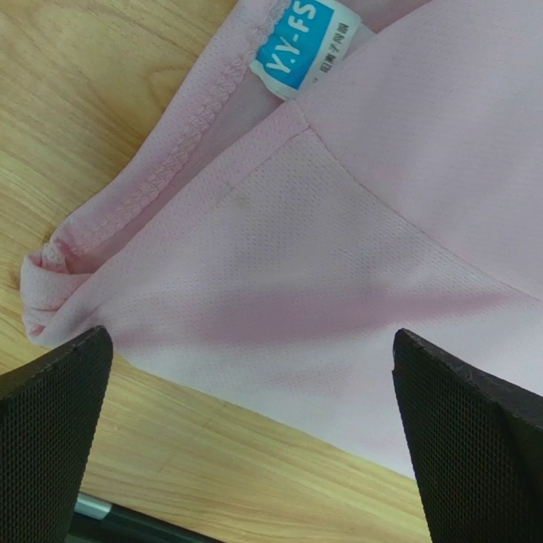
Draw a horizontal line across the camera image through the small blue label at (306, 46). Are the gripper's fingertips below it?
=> yes
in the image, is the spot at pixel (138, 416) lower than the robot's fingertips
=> yes
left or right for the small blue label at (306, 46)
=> right
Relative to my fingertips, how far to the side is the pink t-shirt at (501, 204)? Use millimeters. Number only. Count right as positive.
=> 79
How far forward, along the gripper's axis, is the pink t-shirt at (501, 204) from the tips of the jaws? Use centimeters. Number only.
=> 3.6
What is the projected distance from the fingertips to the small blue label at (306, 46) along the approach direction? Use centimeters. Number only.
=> 4.6
